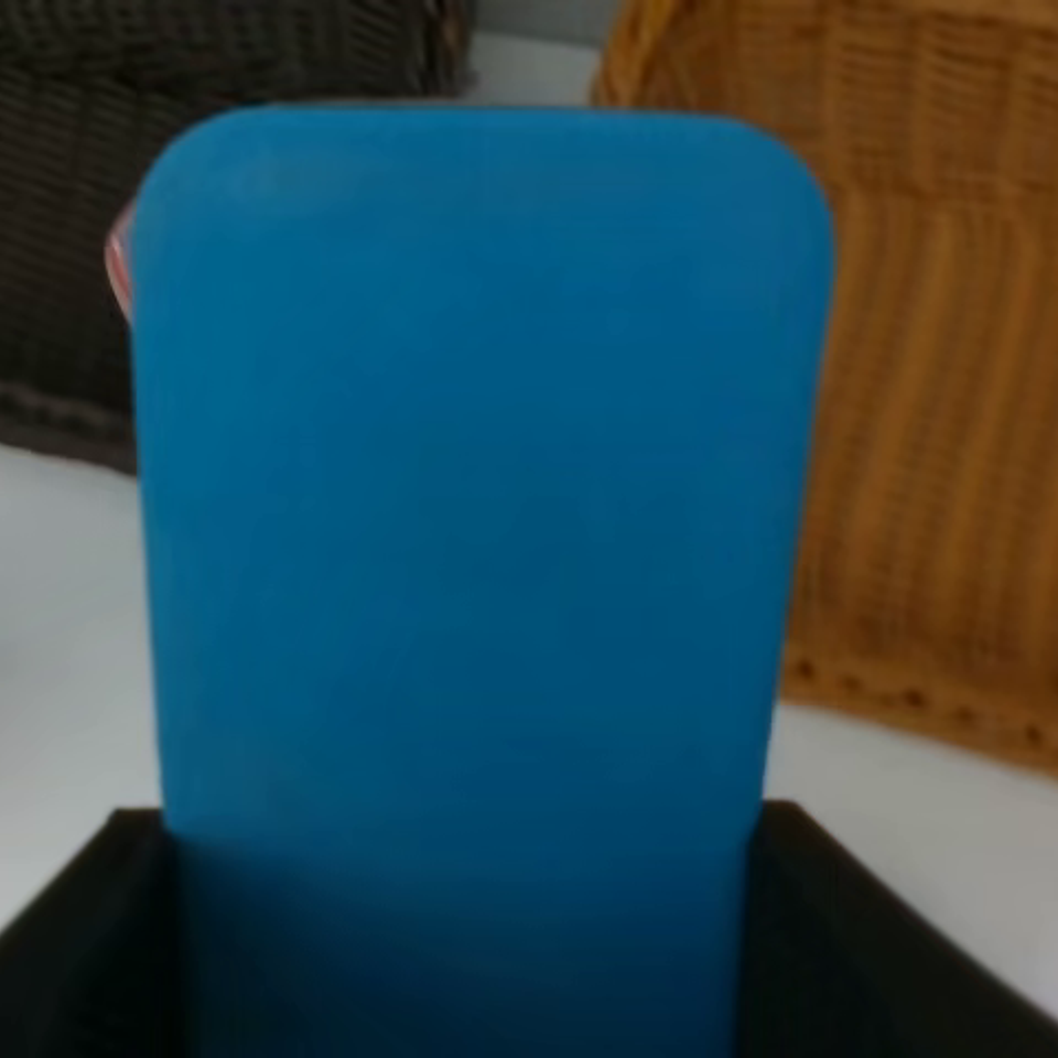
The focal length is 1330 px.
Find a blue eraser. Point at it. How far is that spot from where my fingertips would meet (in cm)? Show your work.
Where the fingertips would meet: at (469, 877), depth ≈ 12.0 cm
Blue eraser: at (474, 554), depth ≈ 9.9 cm
Ahead = object depth − fingertip depth = 9.9 − 12.0 = -2.1 cm
Right of the fingertips ≈ 0.0 cm
Down from the fingertips ≈ -2.9 cm
Total distance = √(ahead² + right² + down²) = √((-2.1)² + 0.0² + (-2.9)²) = 3.6 cm
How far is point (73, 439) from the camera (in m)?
0.35
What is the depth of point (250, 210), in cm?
9.2
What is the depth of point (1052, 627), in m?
0.36
